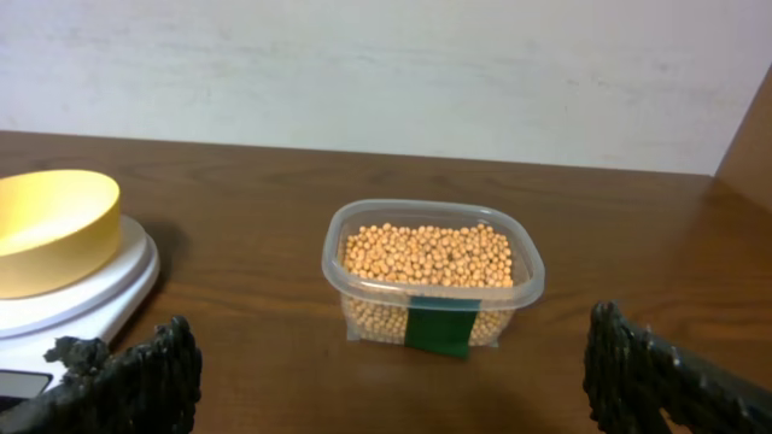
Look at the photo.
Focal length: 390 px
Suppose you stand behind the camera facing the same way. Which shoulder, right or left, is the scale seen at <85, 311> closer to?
left
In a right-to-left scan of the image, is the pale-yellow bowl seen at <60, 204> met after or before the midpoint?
after
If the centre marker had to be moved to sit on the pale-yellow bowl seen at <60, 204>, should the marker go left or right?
left
